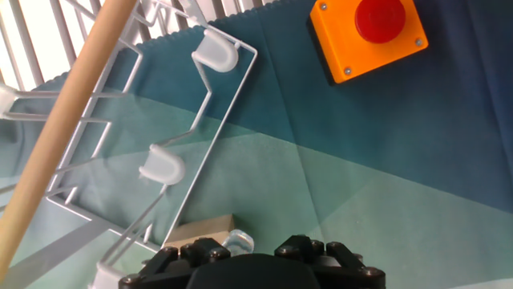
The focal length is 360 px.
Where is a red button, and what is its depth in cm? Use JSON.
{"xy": [380, 19], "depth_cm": 28.8}
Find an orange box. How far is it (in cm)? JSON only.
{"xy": [355, 55], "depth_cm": 31.1}
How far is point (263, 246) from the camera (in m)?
0.386
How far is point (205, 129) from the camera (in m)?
0.377
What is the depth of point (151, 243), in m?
0.380
